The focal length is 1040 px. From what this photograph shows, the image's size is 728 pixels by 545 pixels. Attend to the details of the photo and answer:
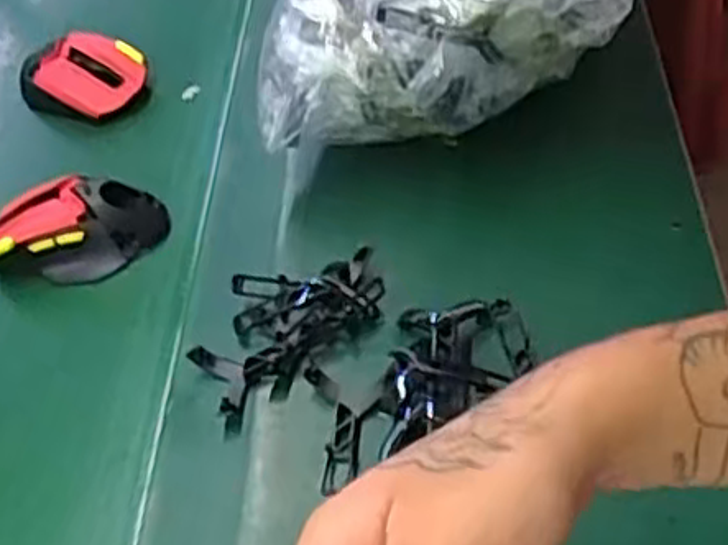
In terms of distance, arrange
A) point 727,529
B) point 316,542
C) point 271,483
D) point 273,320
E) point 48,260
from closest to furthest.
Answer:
point 316,542 → point 727,529 → point 271,483 → point 273,320 → point 48,260

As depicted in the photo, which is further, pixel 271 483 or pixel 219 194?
pixel 219 194

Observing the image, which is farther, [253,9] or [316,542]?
[253,9]

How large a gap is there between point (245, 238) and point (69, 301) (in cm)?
12.0

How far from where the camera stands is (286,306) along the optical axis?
572 millimetres

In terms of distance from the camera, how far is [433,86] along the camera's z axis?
0.58m

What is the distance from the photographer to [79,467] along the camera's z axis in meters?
0.55

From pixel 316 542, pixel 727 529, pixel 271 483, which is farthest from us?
pixel 271 483

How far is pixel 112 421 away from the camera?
1.816 feet

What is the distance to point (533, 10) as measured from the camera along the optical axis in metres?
0.55

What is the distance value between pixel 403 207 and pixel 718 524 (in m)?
0.29

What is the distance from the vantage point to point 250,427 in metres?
0.53

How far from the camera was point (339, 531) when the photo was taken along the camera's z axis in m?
0.33

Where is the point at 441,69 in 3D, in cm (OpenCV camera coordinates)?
(4.2, -11.1, 56.7)

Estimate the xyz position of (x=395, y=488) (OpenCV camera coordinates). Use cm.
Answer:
(1.0, 6.7, 32.2)

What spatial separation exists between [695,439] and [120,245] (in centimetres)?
38.8

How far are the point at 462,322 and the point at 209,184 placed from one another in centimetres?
20.7

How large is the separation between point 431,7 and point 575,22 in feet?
0.26

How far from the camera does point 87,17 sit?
879 millimetres

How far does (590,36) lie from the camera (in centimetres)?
56.3

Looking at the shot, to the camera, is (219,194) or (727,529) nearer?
(727,529)

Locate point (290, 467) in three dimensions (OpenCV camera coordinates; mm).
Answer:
(-36, 95, 509)

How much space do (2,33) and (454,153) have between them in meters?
0.43
